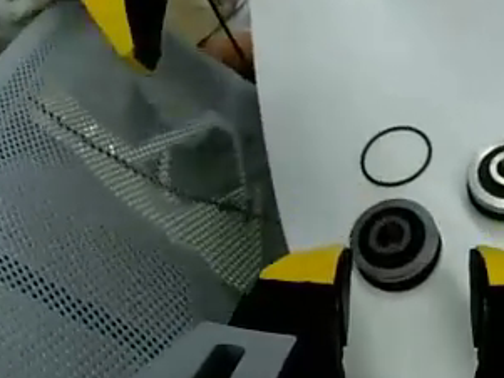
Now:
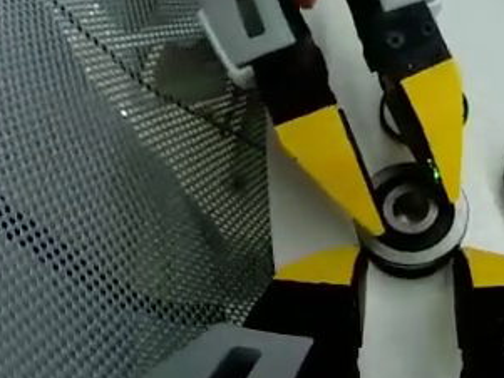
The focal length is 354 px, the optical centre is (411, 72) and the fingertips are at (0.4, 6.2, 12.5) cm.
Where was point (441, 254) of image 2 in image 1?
[423, 267]
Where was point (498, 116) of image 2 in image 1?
[455, 145]
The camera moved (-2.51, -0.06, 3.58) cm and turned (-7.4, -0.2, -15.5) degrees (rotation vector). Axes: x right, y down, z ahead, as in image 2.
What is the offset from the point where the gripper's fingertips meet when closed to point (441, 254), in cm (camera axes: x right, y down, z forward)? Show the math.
Same point in image 1: (423, 267)
Lens distortion: too large to triangulate
Estimated depth: about 11.0 cm
Right of the camera: about 1.0 cm
Down from the camera: about 6.3 cm
Offset = (right, down, depth) - fingertips = (1.0, 6.3, 11.0) - (0.4, 6.2, 12.5) = (0.6, 0.1, -1.5) cm
Between the fingers? yes
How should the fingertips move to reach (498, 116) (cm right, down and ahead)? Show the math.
Same point in image 1: (455, 145)
Lens distortion: small
Corrected for the turn = (455, 145) rotated by (7.4, 0.2, 15.5) degrees = (441, 108)
Shift in x = 441 - 498 = -57 px
Pixels from centre = 441 - 411 = 30 px
Depth = (focal length * move right - pixels from centre * move ahead) / shift = (354 * (-2.51) - 30 * 3.58) / (-57) = (-888.54 - 107.4) / (-57) = -995.94 / (-57) = 17.5 cm
Right of the camera = (x - centre x) * depth / focal length = (498 - 411) * 17.5 / 354 = 4.3 cm
Down from the camera = (y - centre y) * depth / focal length = (116 - 72) * 17.5 / 354 = 2.2 cm
Offset = (right, down, depth) - fingertips = (4.3, 2.2, 17.5) - (0.4, 6.2, 12.5) = (3.9, -4.0, 5.0) cm
Between the fingers? no
